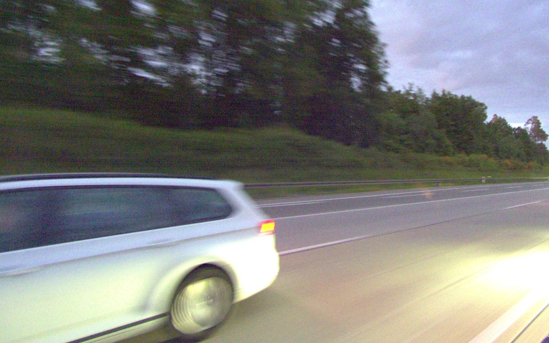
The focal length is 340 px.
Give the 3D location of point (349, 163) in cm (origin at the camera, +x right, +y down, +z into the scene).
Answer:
(795, -75, 3483)

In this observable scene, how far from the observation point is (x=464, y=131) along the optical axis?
3029 inches

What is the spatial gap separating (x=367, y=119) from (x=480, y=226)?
3952cm

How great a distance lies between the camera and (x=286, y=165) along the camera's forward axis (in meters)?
28.2

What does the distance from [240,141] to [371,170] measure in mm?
17687

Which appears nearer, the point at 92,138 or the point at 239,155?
the point at 92,138

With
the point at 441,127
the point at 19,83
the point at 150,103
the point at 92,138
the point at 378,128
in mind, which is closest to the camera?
the point at 92,138

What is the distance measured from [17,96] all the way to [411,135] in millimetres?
57658

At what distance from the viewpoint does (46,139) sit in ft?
58.0

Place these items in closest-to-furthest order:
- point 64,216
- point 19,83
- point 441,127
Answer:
point 64,216 → point 19,83 → point 441,127

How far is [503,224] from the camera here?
9.38 m

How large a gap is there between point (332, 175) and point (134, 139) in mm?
17422

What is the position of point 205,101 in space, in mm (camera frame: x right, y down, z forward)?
(-7800, -7655, 38427)

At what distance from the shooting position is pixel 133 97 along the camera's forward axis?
1140 inches

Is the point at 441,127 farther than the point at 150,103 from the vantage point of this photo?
Yes

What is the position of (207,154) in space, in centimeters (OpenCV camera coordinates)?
(-474, -119, 2421)

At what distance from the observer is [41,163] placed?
56.1ft

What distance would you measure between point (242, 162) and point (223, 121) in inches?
456

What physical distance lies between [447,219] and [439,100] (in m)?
72.3

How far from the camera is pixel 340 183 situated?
2610 centimetres

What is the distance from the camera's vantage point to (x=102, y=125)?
1975cm

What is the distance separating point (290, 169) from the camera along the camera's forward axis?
2811 cm

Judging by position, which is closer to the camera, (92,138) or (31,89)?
(92,138)
